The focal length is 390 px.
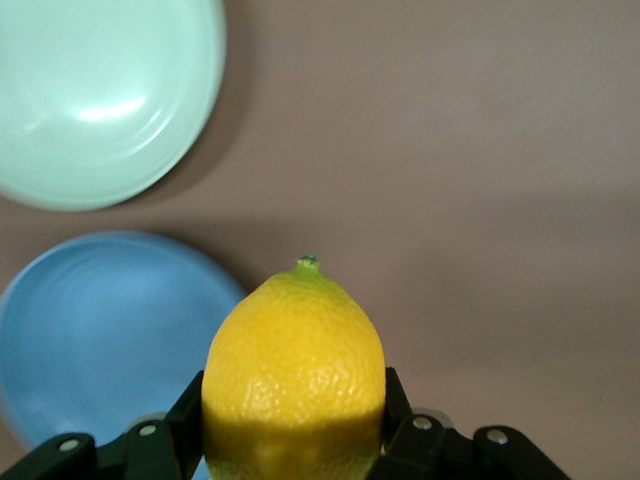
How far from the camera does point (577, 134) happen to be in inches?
9.60

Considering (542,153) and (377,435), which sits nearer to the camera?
(377,435)

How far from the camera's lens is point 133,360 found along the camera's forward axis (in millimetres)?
286

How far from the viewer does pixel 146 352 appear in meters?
0.28

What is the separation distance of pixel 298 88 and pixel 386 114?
0.196 feet

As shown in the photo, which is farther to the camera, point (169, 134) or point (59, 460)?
point (169, 134)

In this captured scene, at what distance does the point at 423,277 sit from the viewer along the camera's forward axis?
0.876 feet

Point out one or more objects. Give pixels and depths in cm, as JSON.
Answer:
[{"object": "mint plate", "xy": [101, 95], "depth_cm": 25.6}, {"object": "yellow lemon", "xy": [294, 372], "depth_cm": 10.9}, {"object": "blue plate", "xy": [105, 341], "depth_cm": 28.6}]

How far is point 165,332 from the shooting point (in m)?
0.28

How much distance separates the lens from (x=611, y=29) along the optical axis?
232 mm

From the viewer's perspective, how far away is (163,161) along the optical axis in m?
0.25

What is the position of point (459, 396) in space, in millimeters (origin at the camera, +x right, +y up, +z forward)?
(99, -113, 280)

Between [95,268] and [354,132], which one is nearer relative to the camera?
[354,132]

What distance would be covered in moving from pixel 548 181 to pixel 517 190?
2.0 cm

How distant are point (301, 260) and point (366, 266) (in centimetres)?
12.9

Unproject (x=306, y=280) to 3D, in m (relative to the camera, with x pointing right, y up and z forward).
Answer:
(-0.006, -0.013, 0.133)

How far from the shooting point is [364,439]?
113 mm

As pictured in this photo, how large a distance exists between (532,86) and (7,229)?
37.8 cm
